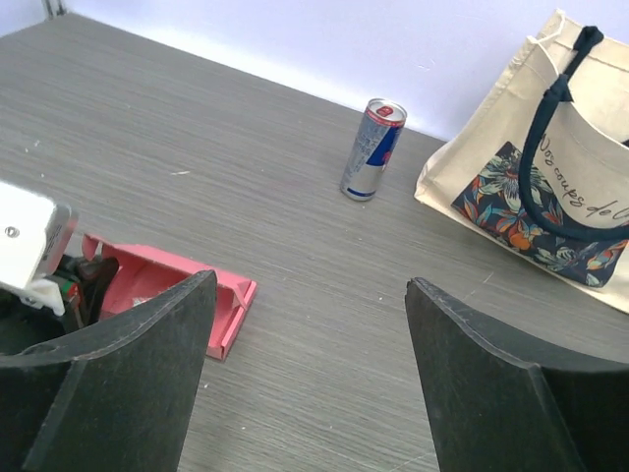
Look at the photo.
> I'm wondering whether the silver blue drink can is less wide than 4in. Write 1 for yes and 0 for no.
1
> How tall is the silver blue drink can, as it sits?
About 5.3in
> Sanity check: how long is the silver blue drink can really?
About 5.6in
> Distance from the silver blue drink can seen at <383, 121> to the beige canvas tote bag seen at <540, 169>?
About 7.2in
